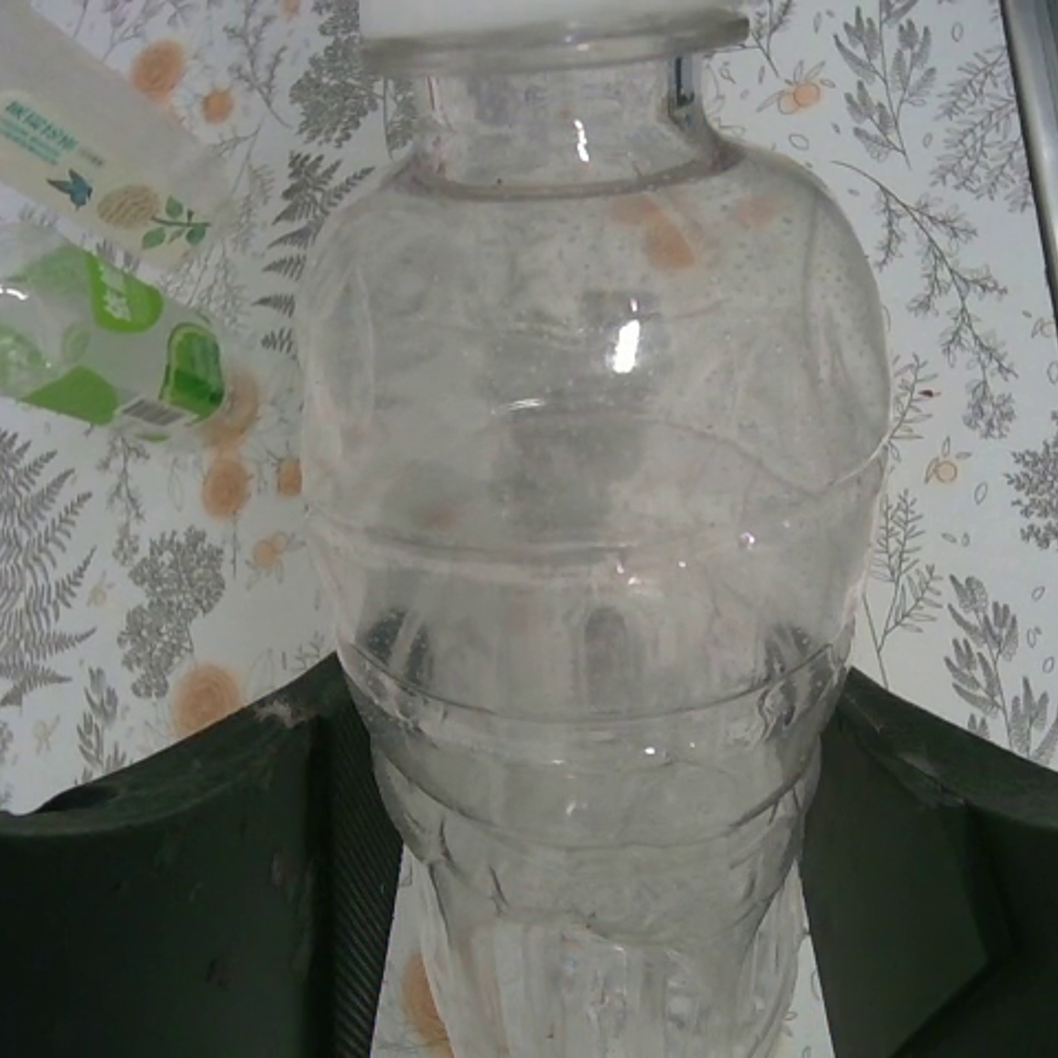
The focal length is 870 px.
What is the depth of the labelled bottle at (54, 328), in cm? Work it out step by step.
Physical size ~ 6.5 cm
Opposite edges: (29, 405), (81, 250)
Size in pixels = sqrt((81 - 29)**2 + (405 - 250)**2) = 163 px
Distance = focal length * physical size / size in pixels = 870 * 6.5 / 163 = 34.7 cm
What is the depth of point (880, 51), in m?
0.351
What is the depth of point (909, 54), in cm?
34.7
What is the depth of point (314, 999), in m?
0.092
